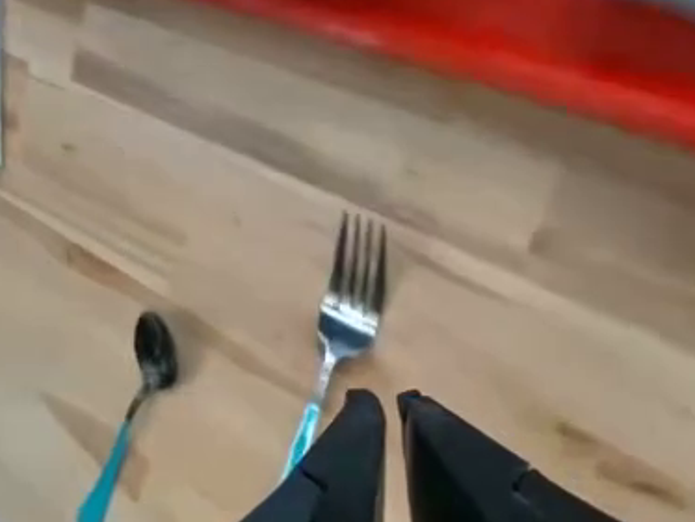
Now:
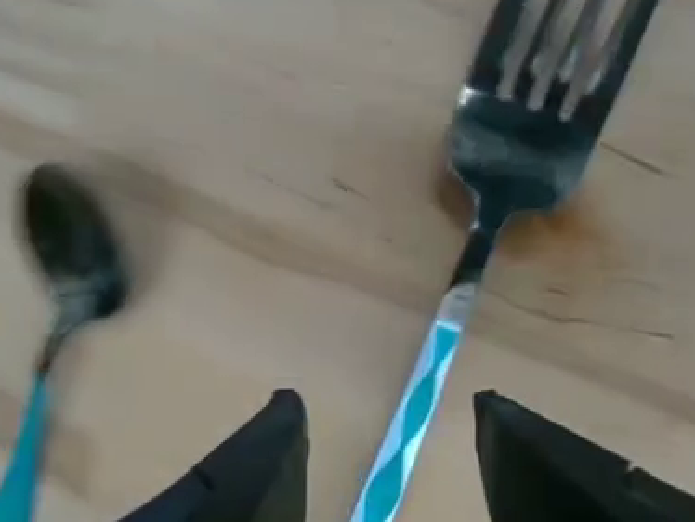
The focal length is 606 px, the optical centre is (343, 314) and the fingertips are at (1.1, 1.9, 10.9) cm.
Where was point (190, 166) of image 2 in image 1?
[214, 319]
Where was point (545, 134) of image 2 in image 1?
[359, 319]
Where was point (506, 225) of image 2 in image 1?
[341, 358]
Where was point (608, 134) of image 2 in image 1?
[383, 322]
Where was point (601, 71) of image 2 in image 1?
[372, 294]
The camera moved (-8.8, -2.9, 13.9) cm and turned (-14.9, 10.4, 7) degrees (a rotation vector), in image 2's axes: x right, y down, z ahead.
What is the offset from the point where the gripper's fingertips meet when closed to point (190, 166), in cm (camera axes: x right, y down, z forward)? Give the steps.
Same point in image 1: (214, 319)
Lens distortion: small
Without the rotation = (214, 319) rotated by (14.9, -10.4, -7) degrees = (78, 178)
Parallax in x = 78 - 190 = -112 px
Pixels from centre = 78 - 343 = -265 px
Depth = (focal length · move right - pixels from centre · move ahead) / parallax = (606 · (-8.8) - (-265) · 13.9) / (-112) = (-5332.8 - (-3683.5)) / (-112) = -1649.3 / (-112) = 14.7 cm
Right of the camera = (x - centre x) · depth / focal length = (190 - 343) · 14.7 / 606 = -3.7 cm
Down from the camera = (y - centre y) · depth / focal length = (166 - 314) · 14.7 / 606 = -3.6 cm
From the fingertips = (right, down, depth) - fingertips = (-3.7, -3.6, 14.7) - (1.1, 1.9, 10.9) = (-4.8, -5.5, 3.8) cm
Is that point where the fingertips would close? no
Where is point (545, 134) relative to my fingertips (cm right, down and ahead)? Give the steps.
Same point in image 1: (359, 319)
Lens distortion: small
Without the rotation = (359, 319) rotated by (14.9, -10.4, -7) degrees = (237, 162)
Parallax in x = 237 - 545 = -308 px
Pixels from centre = 237 - 343 = -106 px
Depth = (focal length · move right - pixels from centre · move ahead) / parallax = (606 · (-8.8) - (-106) · 13.9) / (-308) = (-5332.8 - (-1473.4)) / (-308) = -3859.4 / (-308) = 12.5 cm
Right of the camera = (x - centre x) · depth / focal length = (545 - 343) · 12.5 / 606 = 4.2 cm
Down from the camera = (y - centre y) · depth / focal length = (134 - 314) · 12.5 / 606 = -3.7 cm
From the fingertips = (right, down, depth) - fingertips = (4.2, -3.7, 12.5) - (1.1, 1.9, 10.9) = (3.1, -5.6, 1.6) cm
Is that point where the fingertips would close? no
